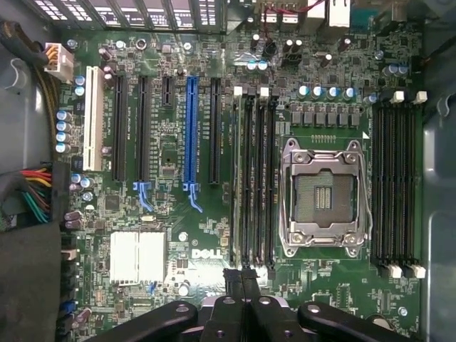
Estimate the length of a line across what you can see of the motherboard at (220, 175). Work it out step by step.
Physical size ≈ 30.6 cm
Edge pixels: (71, 178), (421, 172)
Size in pixels = √((421 − 71)² + (178 − 172)²) = 350 px
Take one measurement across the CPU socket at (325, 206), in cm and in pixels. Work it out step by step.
Physical size ≈ 8.4 cm
Edge pixels: (325, 150), (325, 246)
Size in pixels = 246 − 150 = 96 px
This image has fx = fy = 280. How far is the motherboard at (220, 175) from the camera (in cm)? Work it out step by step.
Depth = focal length × physical size ÷ size in pixels = 280 × 30.6 ÷ 350 = 24.5 cm
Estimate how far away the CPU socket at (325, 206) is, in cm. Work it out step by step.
Depth = focal length × physical size ÷ size in pixels = 280 × 8.4 ÷ 96 = 24.5 cm
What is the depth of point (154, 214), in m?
0.242
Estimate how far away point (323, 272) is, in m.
0.246
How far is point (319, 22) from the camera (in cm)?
22.9
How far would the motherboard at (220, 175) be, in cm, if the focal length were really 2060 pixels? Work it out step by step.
Depth = focal length × physical size ÷ size in pixels = 2060 × 30.6 ÷ 350 = 180.1 cm
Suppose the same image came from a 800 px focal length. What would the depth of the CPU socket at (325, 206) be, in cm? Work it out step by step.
Depth = focal length × physical size ÷ size in pixels = 800 × 8.4 ÷ 96 = 70.0 cm
